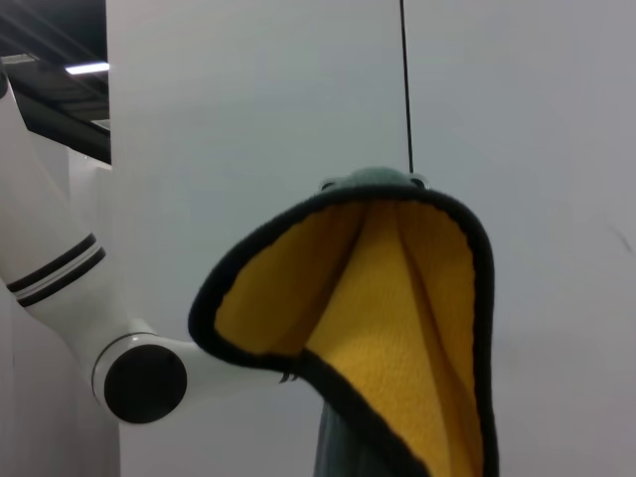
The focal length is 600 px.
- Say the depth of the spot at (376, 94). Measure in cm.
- About 76.0 cm from the camera.
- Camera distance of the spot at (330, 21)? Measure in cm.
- Somewhere near 78.0 cm.
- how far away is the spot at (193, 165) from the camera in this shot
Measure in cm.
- 80.4 cm.
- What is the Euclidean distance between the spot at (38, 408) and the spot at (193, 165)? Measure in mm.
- About 1828 mm, straight-line.
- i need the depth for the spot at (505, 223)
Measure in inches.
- I'd say 28.0 in.
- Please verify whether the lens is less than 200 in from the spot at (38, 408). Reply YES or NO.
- YES
